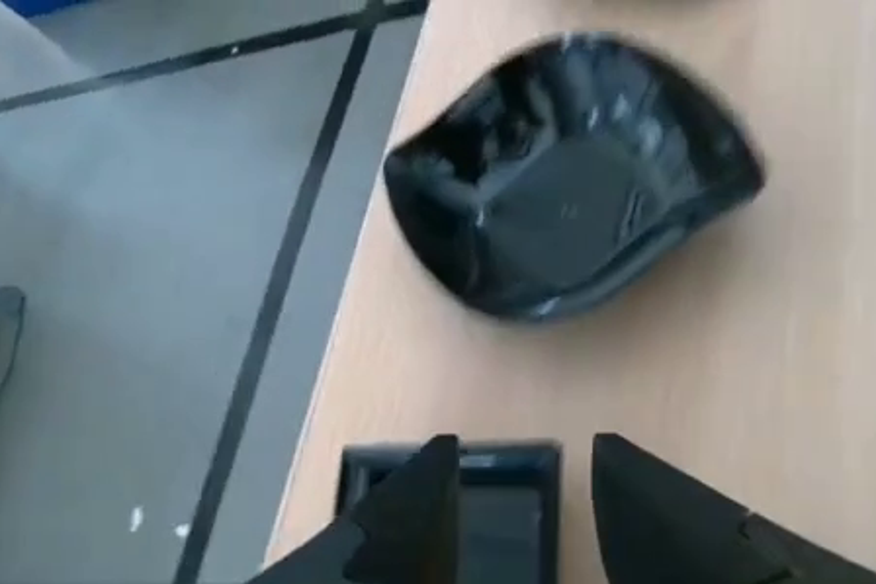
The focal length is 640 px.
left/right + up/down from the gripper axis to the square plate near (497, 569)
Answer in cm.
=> left: 0.4 centimetres, then down: 4.6 centimetres
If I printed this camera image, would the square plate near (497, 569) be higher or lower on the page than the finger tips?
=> lower
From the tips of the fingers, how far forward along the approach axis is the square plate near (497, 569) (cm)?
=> 3.1 centimetres
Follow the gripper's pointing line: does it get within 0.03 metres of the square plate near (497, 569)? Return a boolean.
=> false
